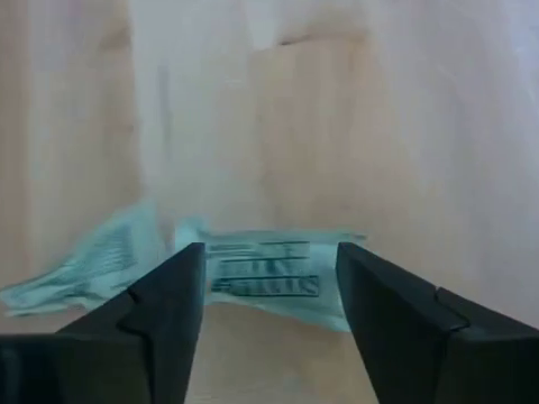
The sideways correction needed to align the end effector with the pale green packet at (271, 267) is 0.002 m to the left.
